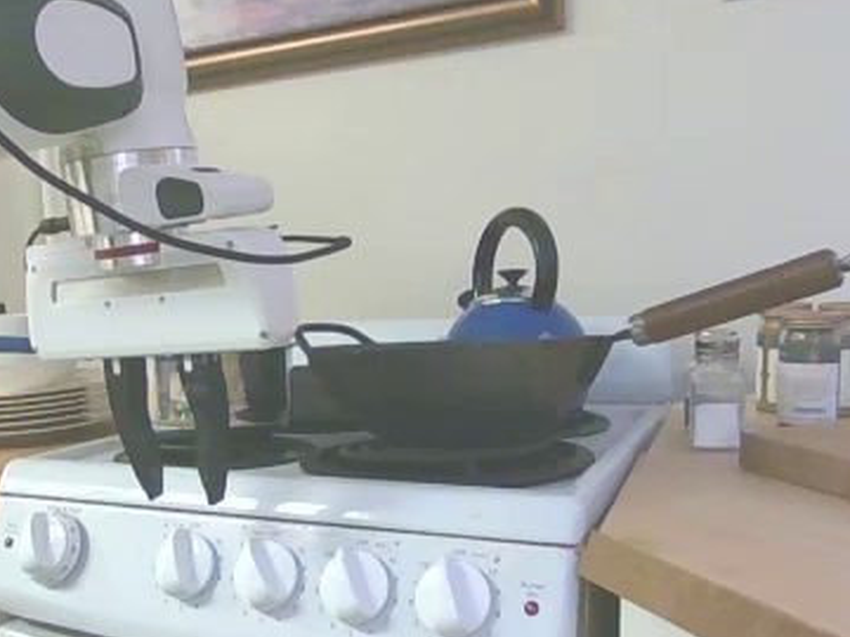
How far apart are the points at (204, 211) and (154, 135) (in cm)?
6.2
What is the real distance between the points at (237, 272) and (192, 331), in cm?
5.2
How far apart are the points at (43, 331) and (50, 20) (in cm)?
22.6
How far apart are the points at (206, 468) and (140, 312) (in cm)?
10.8
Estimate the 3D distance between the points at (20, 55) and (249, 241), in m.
0.16
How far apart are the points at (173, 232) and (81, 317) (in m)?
0.10
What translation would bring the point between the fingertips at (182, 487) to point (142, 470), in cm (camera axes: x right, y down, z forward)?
-2.7, -1.1, 0.0
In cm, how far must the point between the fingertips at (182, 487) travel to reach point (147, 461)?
3.0
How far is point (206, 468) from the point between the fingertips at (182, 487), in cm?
3.6
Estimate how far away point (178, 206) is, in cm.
54.2
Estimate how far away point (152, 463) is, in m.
0.63
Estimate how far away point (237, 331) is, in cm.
55.6
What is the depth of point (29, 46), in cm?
46.3
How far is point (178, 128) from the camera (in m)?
0.57
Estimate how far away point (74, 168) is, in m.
0.56
